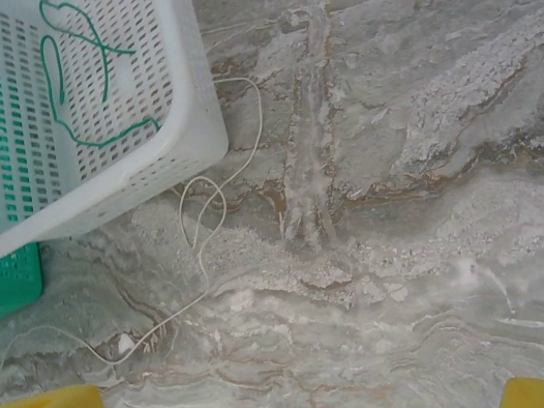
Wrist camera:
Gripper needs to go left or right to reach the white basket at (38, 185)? My answer: left.
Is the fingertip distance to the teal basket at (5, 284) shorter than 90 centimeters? yes
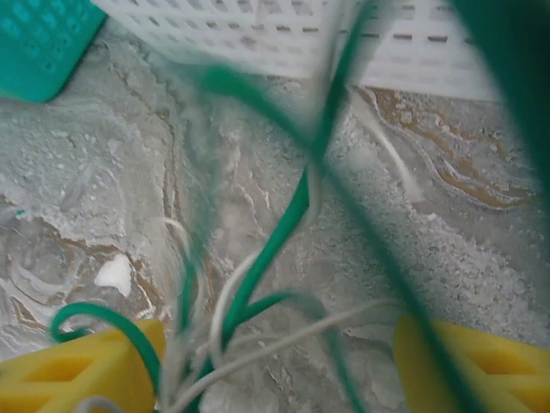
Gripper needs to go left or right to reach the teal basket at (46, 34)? My answer: left.
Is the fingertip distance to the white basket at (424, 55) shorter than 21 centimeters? yes
